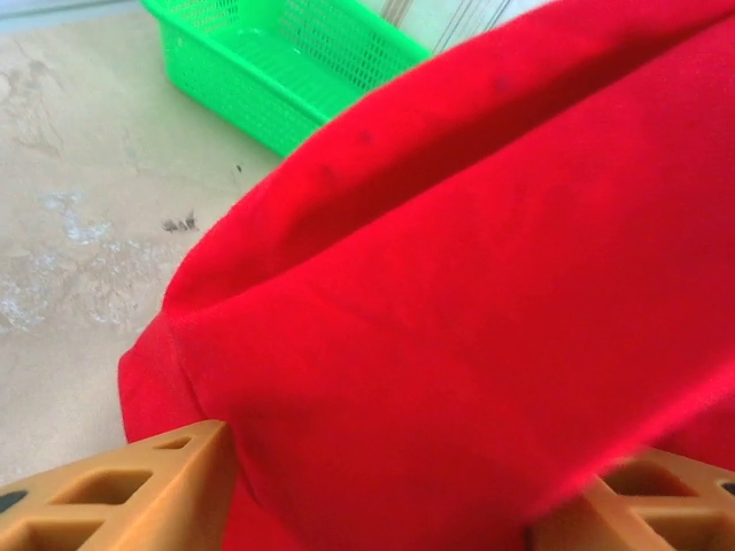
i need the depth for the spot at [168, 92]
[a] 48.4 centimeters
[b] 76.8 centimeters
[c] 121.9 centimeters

a

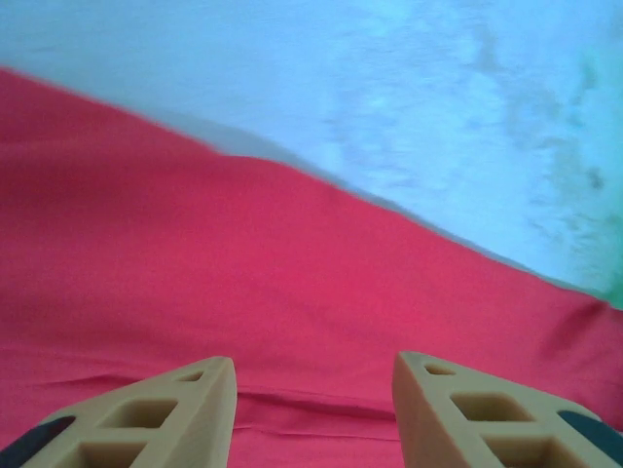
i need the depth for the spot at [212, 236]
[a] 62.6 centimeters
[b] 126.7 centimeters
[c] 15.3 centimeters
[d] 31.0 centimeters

c

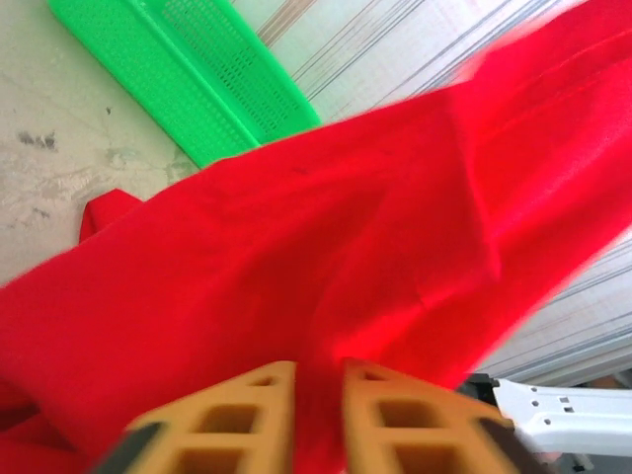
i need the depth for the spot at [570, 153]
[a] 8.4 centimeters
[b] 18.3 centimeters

a

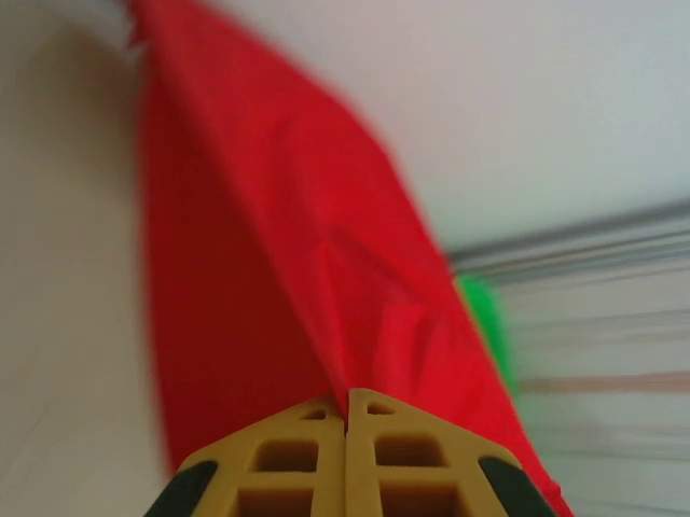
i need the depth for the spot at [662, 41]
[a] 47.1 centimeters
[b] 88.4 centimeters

a

